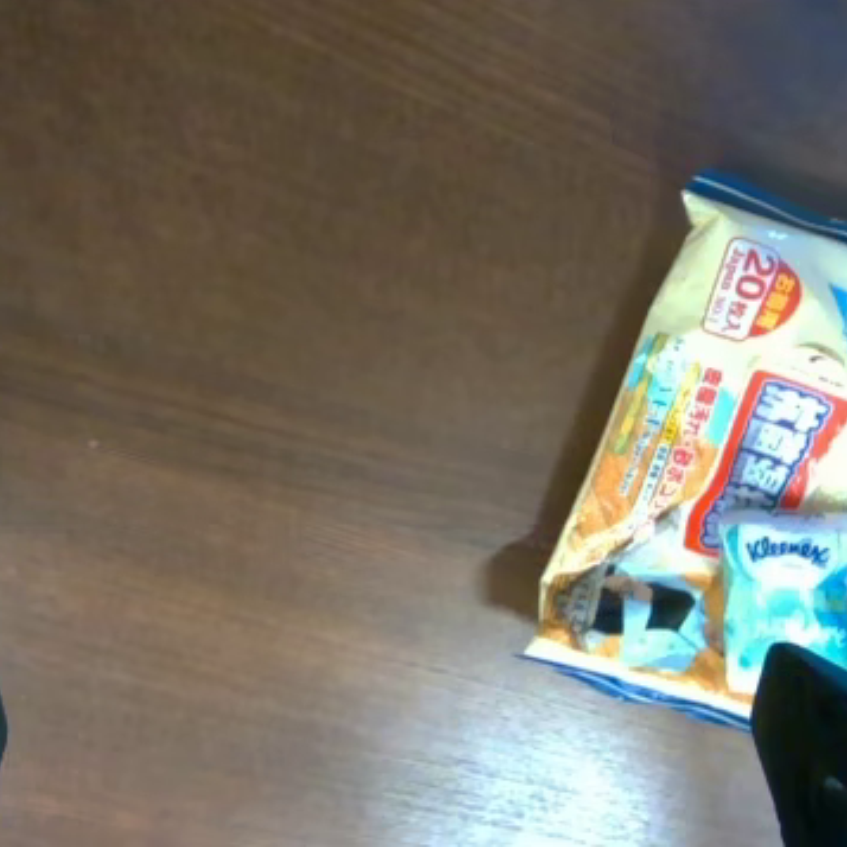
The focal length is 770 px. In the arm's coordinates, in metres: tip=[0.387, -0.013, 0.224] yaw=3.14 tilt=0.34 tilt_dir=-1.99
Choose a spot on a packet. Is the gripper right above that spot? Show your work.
Packet: pixel (805, 311)
Spot straight below the gripper: (305, 418)
Offset right in the image ≈ 0.204 m
Offset up in the image ≈ 0.046 m
Image right, in the arm's axes = (cos(yaw), sin(yaw)) = (cos(3.14), sin(3.14)) = (-1.000, 0.002)
Image up, in the arm's axes = (-sin(yaw), cos(yaw)) = (-0.002, -1.000)
Move = offset right × image right + offset up × image up = 0.204 × (-1.000, 0.002) + 0.046 × (-0.002, -1.000) = (-0.204, -0.046) m
Goal = tip + move = (0.387, -0.013) + (-0.204, -0.046) = (0.183, -0.059) m
Distance to move = √((-0.204)² + (-0.046)²) = 0.209 m
Lined up (within 0.02 m)? 0.209 ≥ 0.02, so no
